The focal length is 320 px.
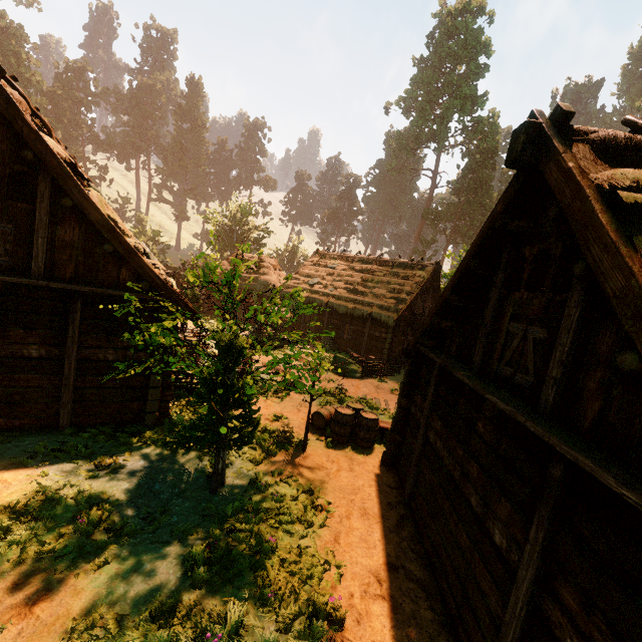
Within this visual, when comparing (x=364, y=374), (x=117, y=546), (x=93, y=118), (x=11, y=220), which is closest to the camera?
(x=117, y=546)

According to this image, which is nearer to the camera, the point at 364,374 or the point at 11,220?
the point at 11,220

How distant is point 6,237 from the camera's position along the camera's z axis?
24.1 feet

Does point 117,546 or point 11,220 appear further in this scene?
point 11,220

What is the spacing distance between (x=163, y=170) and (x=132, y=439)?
6633 cm

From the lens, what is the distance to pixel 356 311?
23.5m

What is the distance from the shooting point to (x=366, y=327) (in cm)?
2333

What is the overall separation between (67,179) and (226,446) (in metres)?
7.04

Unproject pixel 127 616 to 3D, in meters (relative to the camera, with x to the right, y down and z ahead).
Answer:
(-2.62, 4.00, 4.35)

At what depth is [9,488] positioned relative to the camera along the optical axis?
605 cm

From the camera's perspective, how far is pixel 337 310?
24.8 metres

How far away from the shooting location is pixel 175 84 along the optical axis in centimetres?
6569

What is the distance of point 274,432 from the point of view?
10.2 metres

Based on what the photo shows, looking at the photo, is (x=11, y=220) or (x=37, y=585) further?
(x=11, y=220)

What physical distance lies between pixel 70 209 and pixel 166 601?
26.6 feet

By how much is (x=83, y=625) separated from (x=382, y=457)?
732cm

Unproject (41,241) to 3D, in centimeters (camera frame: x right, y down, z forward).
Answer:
(-653, -187, 751)

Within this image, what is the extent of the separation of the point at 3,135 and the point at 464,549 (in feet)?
39.7

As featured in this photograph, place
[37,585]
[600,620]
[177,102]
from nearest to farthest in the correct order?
[600,620]
[37,585]
[177,102]

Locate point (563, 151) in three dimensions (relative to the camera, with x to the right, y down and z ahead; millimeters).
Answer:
(3178, -2217, 4211)

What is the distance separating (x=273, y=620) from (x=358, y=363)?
640 inches

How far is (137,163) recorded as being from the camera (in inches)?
2598

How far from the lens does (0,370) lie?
7.45 m
